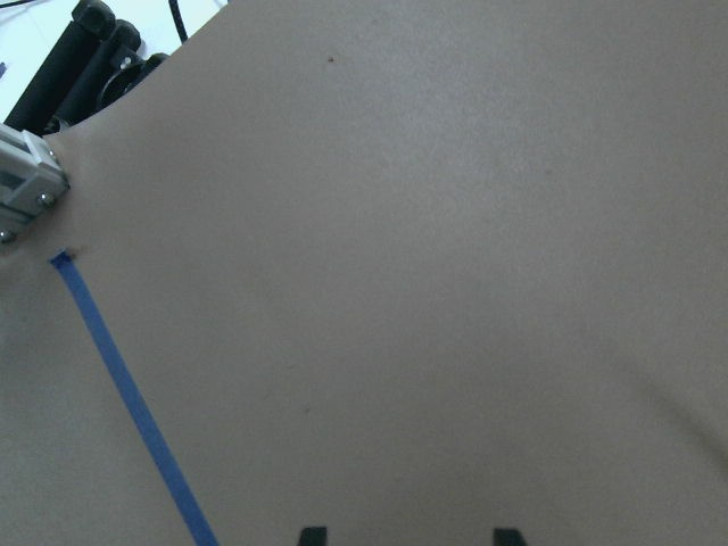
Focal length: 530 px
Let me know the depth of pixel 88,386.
27.6 centimeters.
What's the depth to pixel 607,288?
21.6 centimeters.
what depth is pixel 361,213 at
25.4 centimeters.
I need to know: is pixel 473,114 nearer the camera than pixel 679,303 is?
No.
